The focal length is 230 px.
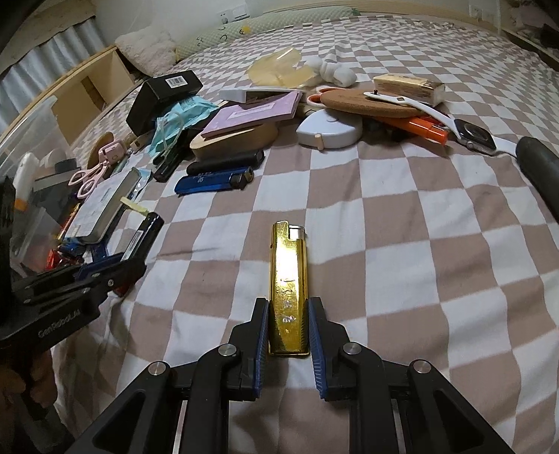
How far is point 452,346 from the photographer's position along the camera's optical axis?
0.242 feet

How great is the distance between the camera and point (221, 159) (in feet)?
0.660

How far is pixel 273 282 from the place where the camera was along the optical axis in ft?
0.386

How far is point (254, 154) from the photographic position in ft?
0.625

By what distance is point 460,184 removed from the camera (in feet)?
0.417

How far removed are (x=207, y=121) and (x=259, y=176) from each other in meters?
0.136

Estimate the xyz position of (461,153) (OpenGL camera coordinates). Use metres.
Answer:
(0.150, 0.066, -0.143)

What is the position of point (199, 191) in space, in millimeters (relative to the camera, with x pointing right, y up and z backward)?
(-73, 33, -201)

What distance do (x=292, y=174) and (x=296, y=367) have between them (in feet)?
0.440

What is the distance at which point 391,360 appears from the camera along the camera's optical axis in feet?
0.266

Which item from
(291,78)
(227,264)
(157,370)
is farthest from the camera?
(291,78)

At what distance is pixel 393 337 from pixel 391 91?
0.791ft

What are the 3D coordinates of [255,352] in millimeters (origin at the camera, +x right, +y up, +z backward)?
(-9, -45, -75)

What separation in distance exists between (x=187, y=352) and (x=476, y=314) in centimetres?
15.7

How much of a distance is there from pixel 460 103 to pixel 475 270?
9.05 inches

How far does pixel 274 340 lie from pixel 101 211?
0.783 ft

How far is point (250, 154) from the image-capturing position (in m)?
0.192

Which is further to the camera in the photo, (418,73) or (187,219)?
(418,73)

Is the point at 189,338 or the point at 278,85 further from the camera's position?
the point at 278,85

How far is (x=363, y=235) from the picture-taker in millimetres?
127

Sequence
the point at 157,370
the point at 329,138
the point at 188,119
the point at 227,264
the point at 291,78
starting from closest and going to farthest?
the point at 157,370, the point at 227,264, the point at 329,138, the point at 291,78, the point at 188,119

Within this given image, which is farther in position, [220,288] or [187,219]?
[187,219]

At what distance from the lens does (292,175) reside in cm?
17.6
